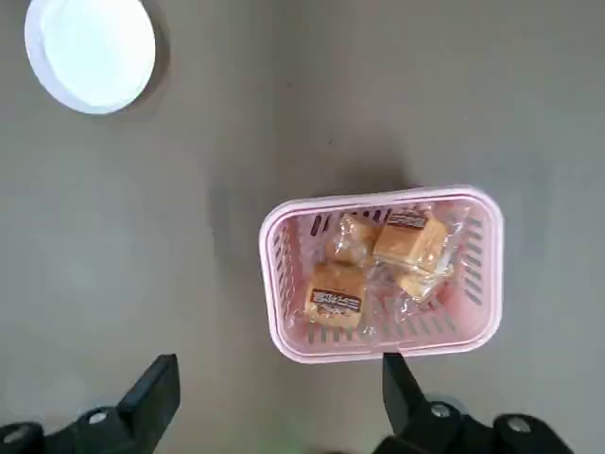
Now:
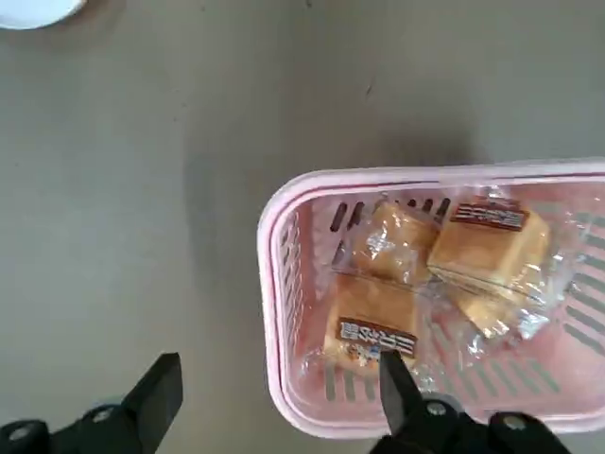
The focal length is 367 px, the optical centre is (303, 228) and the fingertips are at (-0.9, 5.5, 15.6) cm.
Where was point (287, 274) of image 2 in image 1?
[279, 264]
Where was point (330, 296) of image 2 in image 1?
[308, 277]
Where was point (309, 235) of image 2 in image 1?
[296, 237]
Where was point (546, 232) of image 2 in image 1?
[441, 229]
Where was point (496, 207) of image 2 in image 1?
[411, 215]
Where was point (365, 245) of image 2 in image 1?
[331, 244]
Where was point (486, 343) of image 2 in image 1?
[416, 305]
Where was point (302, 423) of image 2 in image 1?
[292, 354]
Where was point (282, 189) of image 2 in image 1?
[272, 211]
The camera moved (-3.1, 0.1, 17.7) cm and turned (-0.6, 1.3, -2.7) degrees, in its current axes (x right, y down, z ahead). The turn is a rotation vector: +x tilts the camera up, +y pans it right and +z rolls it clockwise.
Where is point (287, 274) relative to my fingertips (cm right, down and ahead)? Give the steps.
In image 1: (279, 264)
Lens distortion: small
Without the rotation = (279, 264) rotated by (0.6, -1.3, 2.7) degrees = (269, 259)
Disparity in x = 269 - 287 = -18 px
Pixels from centre = 269 - 303 = -34 px
Depth = (focal length * move right - pixels from centre * move ahead) / disparity = (367 * (-3.1) - (-34) * 17.7) / (-18) = (-1137.7 - (-601.8)) / (-18) = -535.9 / (-18) = 29.8 cm
Right of the camera = (x - centre x) * depth / focal length = (287 - 303) * 29.8 / 367 = -1.3 cm
Down from the camera = (y - centre y) * depth / focal length = (274 - 228) * 29.8 / 367 = 3.7 cm
From the fingertips = (right, down, depth) - fingertips = (-1.3, 3.7, 29.8) - (-0.9, 5.5, 15.6) = (-0.4, -1.8, 14.2) cm
Is that point where the fingertips would close? no
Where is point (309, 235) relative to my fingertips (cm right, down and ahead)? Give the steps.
In image 1: (296, 237)
Lens distortion: small
Without the rotation = (296, 237) rotated by (0.6, -1.3, 2.7) degrees = (287, 233)
Disparity in x = 287 - 309 = -22 px
Pixels from centre = 287 - 303 = -16 px
Depth = (focal length * move right - pixels from centre * move ahead) / disparity = (367 * (-3.1) - (-16) * 17.7) / (-22) = (-1137.7 - (-283.2)) / (-22) = -854.5 / (-22) = 38.8 cm
Right of the camera = (x - centre x) * depth / focal length = (309 - 303) * 38.8 / 367 = 0.6 cm
Down from the camera = (y - centre y) * depth / focal length = (235 - 228) * 38.8 / 367 = 0.7 cm
From the fingertips = (right, down, depth) - fingertips = (0.6, 0.7, 38.8) - (-0.9, 5.5, 15.6) = (1.5, -4.8, 23.2) cm
Is that point where the fingertips would close? no
